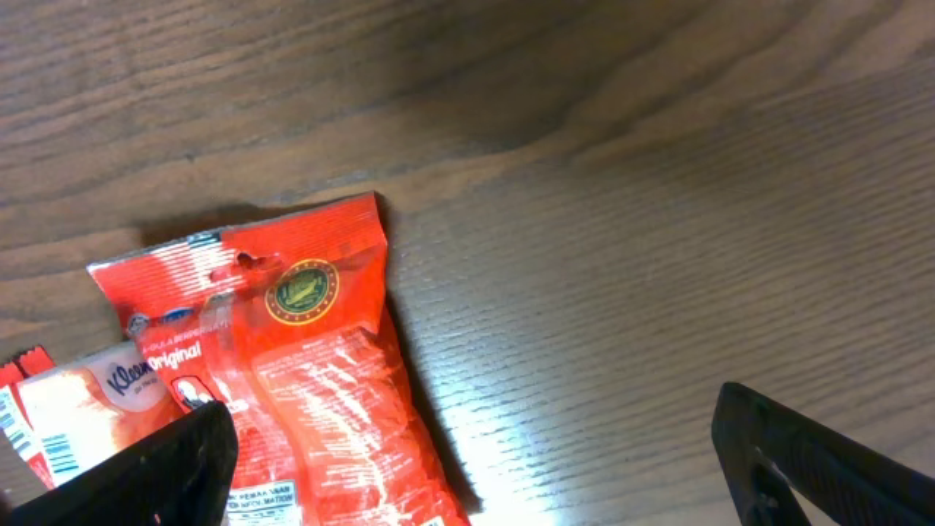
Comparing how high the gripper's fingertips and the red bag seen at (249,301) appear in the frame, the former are lower.
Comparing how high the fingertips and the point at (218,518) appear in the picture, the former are higher.
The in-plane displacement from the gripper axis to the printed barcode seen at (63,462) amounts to 13.7 centimeters to the left and 5.9 centimeters down.
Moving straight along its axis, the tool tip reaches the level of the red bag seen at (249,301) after 8.6 centimeters.
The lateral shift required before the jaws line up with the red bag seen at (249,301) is 8.3 centimeters to the left.
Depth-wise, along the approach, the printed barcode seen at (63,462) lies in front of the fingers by 4.5 centimeters.
